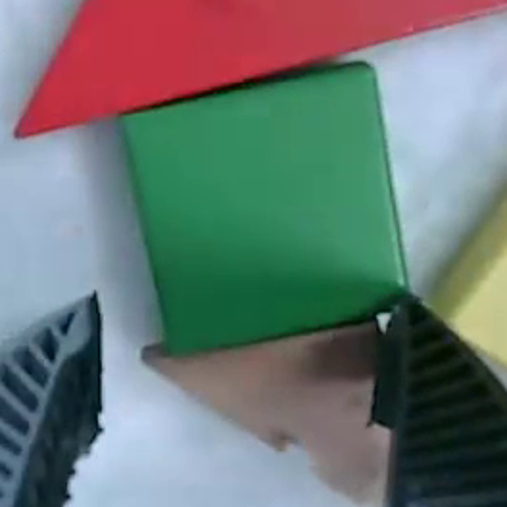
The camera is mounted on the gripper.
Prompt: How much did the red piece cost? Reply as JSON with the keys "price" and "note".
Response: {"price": null, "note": "The price can't be told from the photo."}

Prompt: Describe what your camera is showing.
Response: Several flat-sided coloured pieces lie on a pale surface: a green square in the middle, a red pointed piece above it, a pinkish-brown piece below it and part of a yellow piece at the right. Two dark, ridged gripper fingers reach in from the lower left and lower right.

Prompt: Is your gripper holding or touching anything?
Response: The right finger appears to be against or very near the green and pinkish-brown pieces, but nothing looks gripped between the two fingers.

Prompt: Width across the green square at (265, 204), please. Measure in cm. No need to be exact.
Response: 3 centimetres

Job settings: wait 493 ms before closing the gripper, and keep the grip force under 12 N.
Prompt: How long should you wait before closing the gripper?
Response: You should wait 493 ms before closing the gripper.

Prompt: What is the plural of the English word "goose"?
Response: Geese

